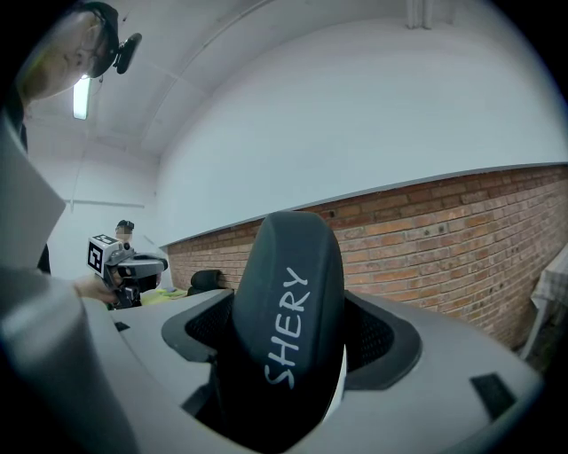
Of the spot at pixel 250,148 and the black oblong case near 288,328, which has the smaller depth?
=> black oblong case near 288,328
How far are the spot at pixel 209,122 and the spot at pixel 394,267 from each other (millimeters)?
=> 1824
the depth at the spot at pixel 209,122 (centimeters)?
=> 101.9
